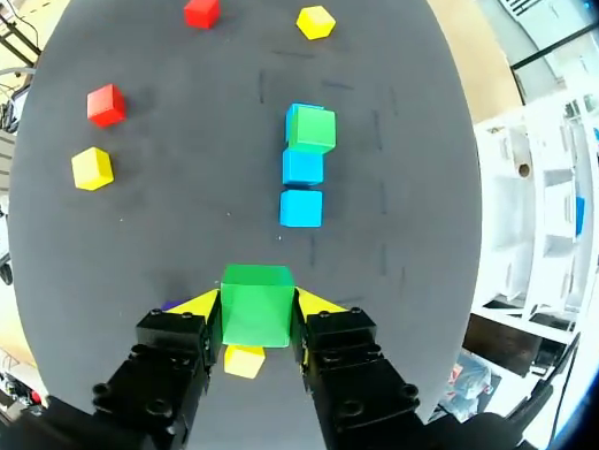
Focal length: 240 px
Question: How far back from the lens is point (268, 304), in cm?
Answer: 9.3 centimetres

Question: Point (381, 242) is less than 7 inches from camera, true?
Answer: No

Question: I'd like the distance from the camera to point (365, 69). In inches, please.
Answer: 9.6 inches

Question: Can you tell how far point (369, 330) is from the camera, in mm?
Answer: 74 millimetres

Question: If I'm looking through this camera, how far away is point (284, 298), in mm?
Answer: 94 millimetres

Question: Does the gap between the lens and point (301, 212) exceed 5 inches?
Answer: Yes

